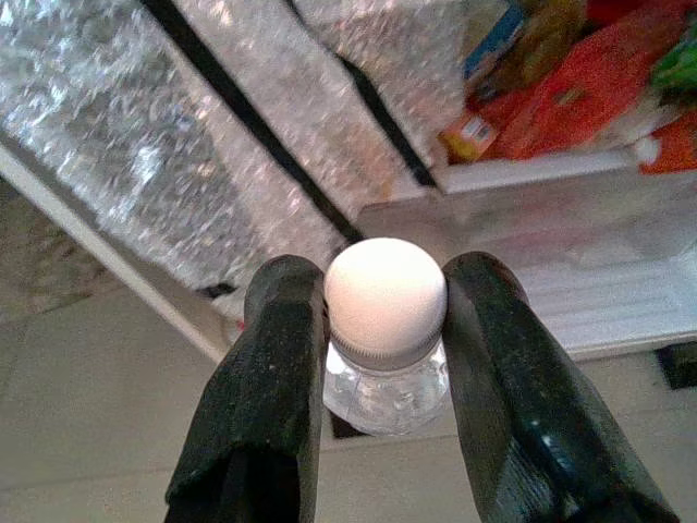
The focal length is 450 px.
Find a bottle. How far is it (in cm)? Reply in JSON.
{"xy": [386, 376], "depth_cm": 9.8}
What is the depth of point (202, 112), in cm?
18.8
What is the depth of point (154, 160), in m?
0.20
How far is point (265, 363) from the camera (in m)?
0.06
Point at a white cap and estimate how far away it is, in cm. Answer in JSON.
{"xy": [386, 296], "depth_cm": 9.1}
